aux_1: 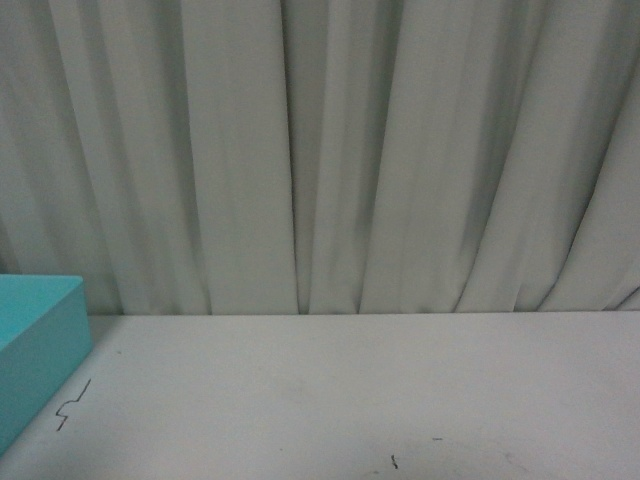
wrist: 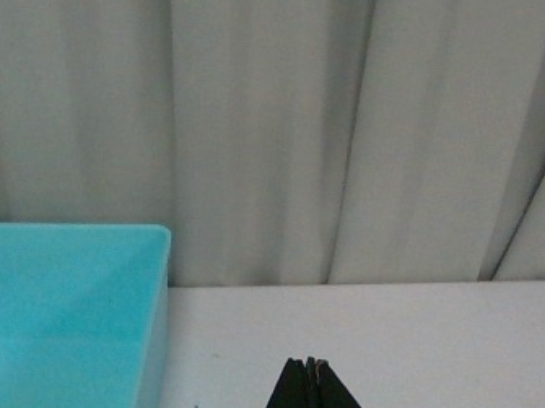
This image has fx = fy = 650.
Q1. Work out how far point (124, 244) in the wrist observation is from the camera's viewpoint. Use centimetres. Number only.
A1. 43.5

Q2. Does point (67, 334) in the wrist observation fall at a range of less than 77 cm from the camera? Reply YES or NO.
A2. YES

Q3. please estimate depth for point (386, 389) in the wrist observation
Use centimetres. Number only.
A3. 45.6

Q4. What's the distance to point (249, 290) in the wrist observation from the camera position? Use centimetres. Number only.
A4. 54.3

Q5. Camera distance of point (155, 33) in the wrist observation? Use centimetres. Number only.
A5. 41.8

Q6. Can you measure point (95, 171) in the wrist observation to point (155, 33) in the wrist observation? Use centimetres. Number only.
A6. 11.3

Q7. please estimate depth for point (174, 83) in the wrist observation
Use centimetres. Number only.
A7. 42.7

